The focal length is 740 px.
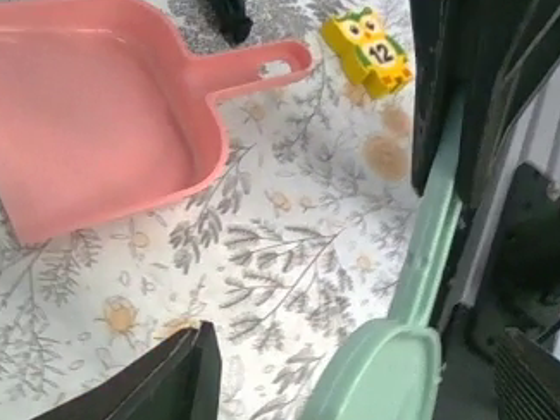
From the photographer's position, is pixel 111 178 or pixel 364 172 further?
pixel 364 172

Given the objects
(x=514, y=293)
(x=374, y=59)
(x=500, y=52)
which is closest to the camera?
(x=500, y=52)

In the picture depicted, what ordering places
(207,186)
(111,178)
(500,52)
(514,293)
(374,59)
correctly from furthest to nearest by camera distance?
(374,59) > (514,293) > (207,186) > (111,178) > (500,52)

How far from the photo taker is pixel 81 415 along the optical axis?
0.324ft

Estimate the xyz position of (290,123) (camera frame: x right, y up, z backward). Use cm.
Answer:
(0.9, 5.9, -51.7)

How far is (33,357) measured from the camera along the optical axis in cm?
36.4

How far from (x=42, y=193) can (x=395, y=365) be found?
0.854 ft

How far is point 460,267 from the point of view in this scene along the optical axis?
0.522 meters

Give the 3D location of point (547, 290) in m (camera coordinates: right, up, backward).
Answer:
(0.194, -0.058, -0.516)

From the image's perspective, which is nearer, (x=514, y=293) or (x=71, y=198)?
(x=71, y=198)

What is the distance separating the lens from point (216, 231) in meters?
0.446

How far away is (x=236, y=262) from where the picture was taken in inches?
17.42

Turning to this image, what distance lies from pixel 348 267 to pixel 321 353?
66mm

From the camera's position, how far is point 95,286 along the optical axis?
0.396 m

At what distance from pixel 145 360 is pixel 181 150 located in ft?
1.139

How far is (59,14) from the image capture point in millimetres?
451

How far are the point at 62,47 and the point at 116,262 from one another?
0.140 m

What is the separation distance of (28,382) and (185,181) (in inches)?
5.87

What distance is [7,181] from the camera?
1.314 ft

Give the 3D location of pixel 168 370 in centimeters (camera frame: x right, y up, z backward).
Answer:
(-1.7, -2.5, -11.6)

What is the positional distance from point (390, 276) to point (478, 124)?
0.290 meters

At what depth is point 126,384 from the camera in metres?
0.112

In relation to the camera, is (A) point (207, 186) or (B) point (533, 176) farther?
(B) point (533, 176)
